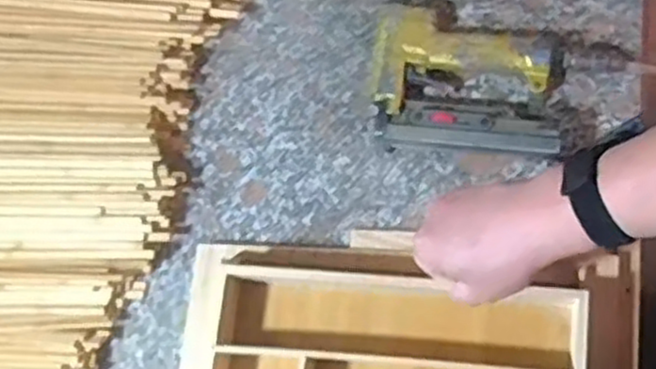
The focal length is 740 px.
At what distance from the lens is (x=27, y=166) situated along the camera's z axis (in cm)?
74.4

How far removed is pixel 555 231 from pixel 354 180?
0.893ft

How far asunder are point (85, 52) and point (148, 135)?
103mm

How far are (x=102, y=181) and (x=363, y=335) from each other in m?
0.28

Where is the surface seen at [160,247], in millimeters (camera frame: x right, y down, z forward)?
(-151, 60, 725)

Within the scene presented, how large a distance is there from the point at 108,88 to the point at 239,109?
11.9 centimetres

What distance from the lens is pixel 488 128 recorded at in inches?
26.43

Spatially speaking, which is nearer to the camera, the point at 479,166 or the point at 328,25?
the point at 479,166

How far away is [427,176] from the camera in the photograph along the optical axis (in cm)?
69.9

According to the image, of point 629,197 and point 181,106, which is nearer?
point 629,197

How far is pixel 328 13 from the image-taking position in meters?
0.76

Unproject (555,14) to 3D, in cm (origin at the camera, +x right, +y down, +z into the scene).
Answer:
(22.8, -17.0, 71.2)

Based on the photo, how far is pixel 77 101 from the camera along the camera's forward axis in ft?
2.44

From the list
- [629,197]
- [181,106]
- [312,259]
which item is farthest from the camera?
[181,106]

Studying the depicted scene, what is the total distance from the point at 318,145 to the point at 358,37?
117mm

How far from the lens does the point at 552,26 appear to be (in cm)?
71.1

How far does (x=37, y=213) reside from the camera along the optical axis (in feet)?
2.41

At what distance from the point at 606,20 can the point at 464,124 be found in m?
0.18

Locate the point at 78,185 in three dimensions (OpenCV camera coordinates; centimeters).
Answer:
(-22.5, 0.2, 73.3)

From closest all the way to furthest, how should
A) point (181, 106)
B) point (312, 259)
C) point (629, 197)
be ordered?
point (629, 197) < point (312, 259) < point (181, 106)

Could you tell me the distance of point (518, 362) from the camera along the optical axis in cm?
61.1

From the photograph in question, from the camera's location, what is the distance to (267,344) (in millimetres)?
658
